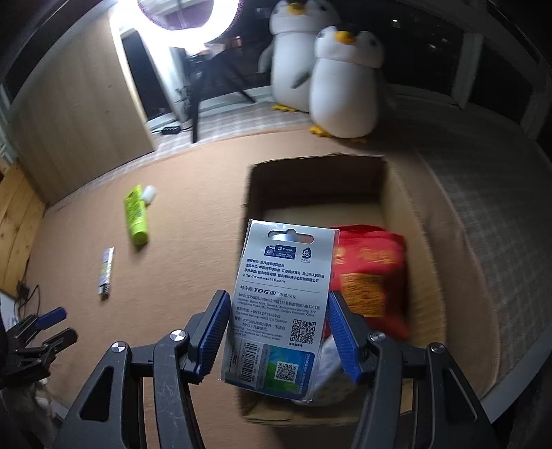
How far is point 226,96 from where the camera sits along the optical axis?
1.506 feet

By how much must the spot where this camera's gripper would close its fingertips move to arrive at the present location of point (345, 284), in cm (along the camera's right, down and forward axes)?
(5.3, -0.1, 2.9)

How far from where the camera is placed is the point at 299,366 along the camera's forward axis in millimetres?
97

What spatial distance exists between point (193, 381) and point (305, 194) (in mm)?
247

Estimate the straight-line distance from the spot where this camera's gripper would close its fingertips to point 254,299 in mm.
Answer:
20

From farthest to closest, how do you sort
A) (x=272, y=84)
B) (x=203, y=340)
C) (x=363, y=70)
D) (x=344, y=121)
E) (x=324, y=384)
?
(x=272, y=84) → (x=344, y=121) → (x=363, y=70) → (x=324, y=384) → (x=203, y=340)

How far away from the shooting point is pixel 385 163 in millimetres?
219

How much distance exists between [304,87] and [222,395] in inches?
18.77

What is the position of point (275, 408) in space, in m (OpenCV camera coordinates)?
(-0.001, 0.151, 0.146)

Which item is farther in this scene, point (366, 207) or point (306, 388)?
point (366, 207)

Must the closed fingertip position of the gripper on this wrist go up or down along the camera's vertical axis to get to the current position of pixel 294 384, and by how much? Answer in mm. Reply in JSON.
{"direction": "down", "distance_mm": 40}

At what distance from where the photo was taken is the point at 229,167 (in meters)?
0.334

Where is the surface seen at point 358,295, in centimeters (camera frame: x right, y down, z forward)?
(6.4, 4.4, 15.3)

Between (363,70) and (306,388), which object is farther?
(363,70)

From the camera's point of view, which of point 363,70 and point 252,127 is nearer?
point 363,70

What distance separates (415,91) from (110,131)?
33.90 inches

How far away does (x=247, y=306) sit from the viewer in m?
0.113

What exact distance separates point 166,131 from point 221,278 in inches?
17.24

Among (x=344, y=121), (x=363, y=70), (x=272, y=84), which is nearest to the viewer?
(x=363, y=70)

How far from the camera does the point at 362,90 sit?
0.238m

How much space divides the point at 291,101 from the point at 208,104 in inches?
9.60

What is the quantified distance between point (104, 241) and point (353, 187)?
428mm

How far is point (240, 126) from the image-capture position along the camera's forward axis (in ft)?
1.326

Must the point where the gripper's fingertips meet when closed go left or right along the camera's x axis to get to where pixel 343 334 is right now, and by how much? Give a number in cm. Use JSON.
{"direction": "right", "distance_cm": 2.8}

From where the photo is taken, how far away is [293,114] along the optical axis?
402 millimetres

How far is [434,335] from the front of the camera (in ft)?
0.442

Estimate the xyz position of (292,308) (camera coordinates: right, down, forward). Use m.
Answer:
(0.008, 0.037, 0.110)
